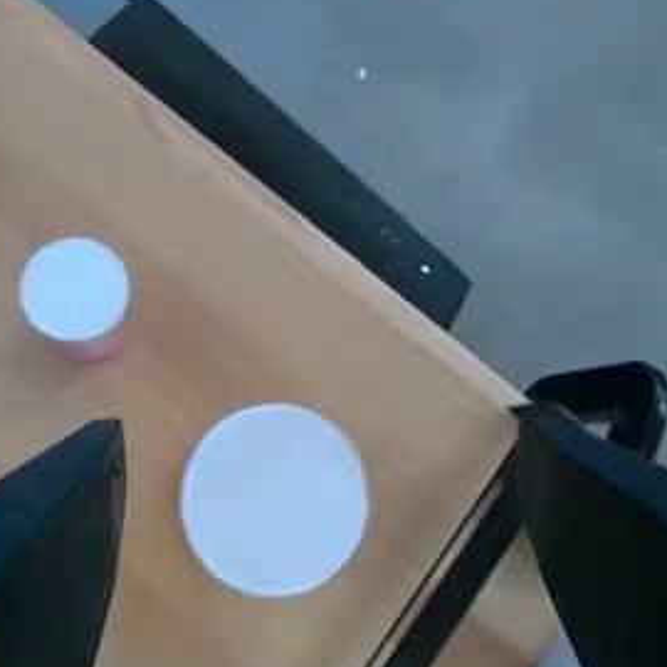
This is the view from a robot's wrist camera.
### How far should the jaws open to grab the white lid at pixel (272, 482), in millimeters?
44

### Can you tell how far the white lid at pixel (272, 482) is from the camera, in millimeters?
192

